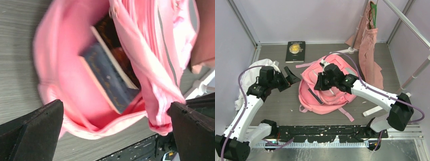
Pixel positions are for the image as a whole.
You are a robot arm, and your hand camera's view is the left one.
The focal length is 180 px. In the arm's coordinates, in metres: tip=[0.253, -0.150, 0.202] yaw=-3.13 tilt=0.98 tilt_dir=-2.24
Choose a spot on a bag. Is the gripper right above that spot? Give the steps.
Bag: at (64, 64)
Spot straight below the gripper: (42, 79)
Gap right in the picture ≈ 0.038 m
Gap up in the picture ≈ 0.021 m
Picture right, in the arm's axes = (cos(yaw), sin(yaw)) = (cos(-3.13), sin(-3.13)) = (-1.000, -0.012)
Picture up, in the arm's axes = (-sin(yaw), cos(yaw)) = (0.012, -1.000)
Move = gap right × picture right + gap up × picture up = 0.038 × (-1.000, -0.012) + 0.021 × (0.012, -1.000) = (-0.038, -0.021) m
New position = tip + move = (0.253, -0.150) + (-0.038, -0.021) = (0.215, -0.171) m
Distance to move = √((-0.038)² + (-0.021)²) = 0.043 m
Lined up (within 0.02 m)? 0.043 ≥ 0.02, so no
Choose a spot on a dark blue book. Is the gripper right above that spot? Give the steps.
Dark blue book: at (109, 78)
Spot straight below the gripper: (42, 79)
Gap right in the picture ≈ 0.099 m
Gap up in the picture ≈ -0.005 m
Picture right, in the arm's axes = (cos(yaw), sin(yaw)) = (cos(-3.13), sin(-3.13)) = (-1.000, -0.012)
Picture up, in the arm's axes = (-sin(yaw), cos(yaw)) = (0.012, -1.000)
Move = gap right × picture right + gap up × picture up = 0.099 × (-1.000, -0.012) + (-0.005) × (0.012, -1.000) = (-0.099, 0.004) m
New position = tip + move = (0.253, -0.150) + (-0.099, 0.004) = (0.154, -0.146) m
Distance to move = √((-0.099)² + 0.004²) = 0.099 m
Lined up (within 0.02 m)? 0.099 ≥ 0.02, so no
